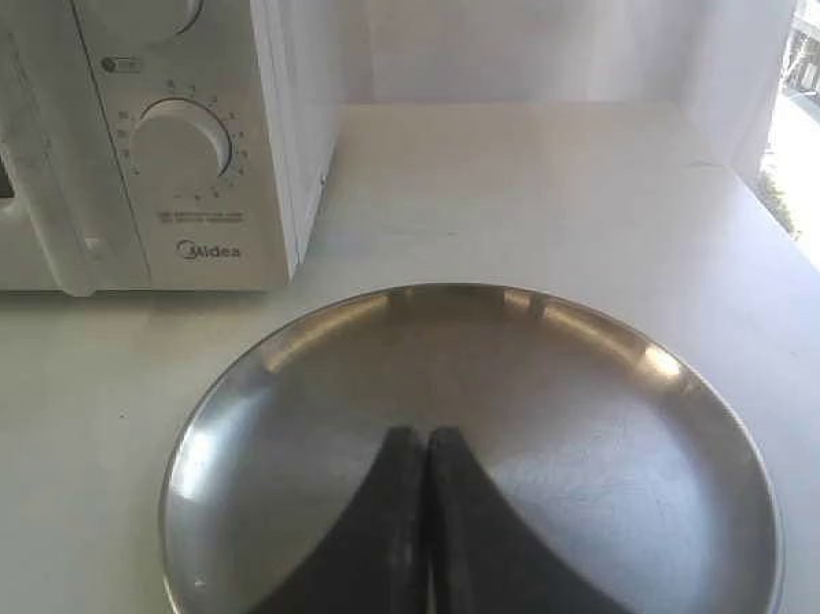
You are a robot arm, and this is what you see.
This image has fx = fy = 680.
* **left-right and up-down from the gripper axis to the microwave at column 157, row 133 (mm; positive means right and up):** [-121, +35]
* **the silver tray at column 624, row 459 separation from fingertips (mm):** 196
* **the microwave depth value (mm):** 326
